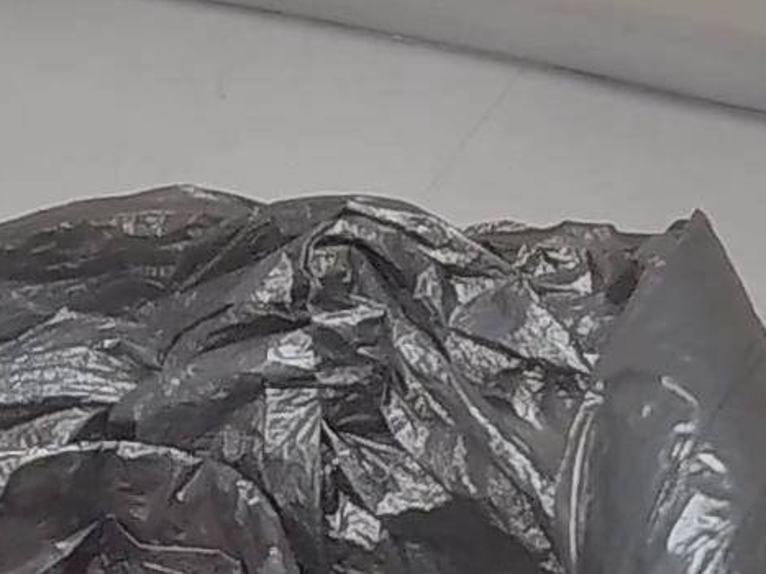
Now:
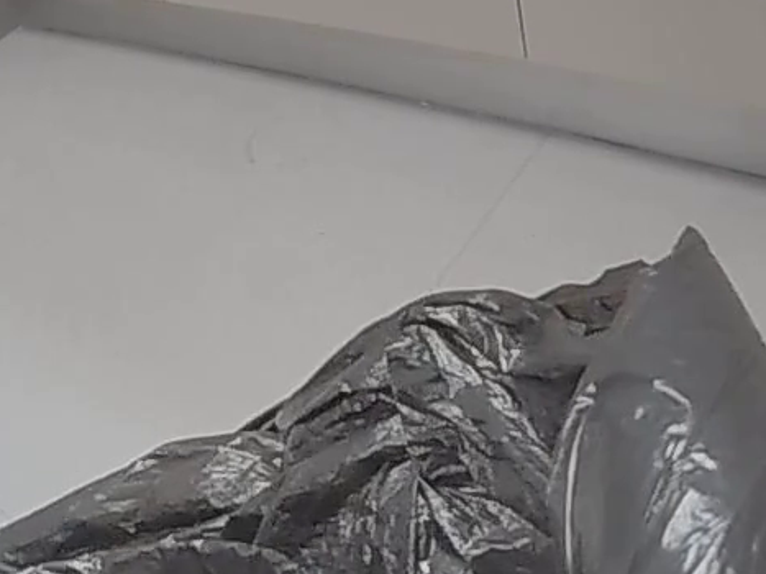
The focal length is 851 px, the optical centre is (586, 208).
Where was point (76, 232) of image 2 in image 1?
[45, 171]
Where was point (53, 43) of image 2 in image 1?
out of view
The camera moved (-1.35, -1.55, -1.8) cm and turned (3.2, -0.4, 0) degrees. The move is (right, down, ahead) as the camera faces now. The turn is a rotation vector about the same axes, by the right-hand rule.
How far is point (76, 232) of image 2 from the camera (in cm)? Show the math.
Match in image 1: (45, 171)
Lens distortion: too large to triangulate
Estimated depth ≈ 66.0 cm
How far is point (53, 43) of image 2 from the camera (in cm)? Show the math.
Match in image 1: out of view, so can't triangulate
Estimated depth ≈ 91.5 cm
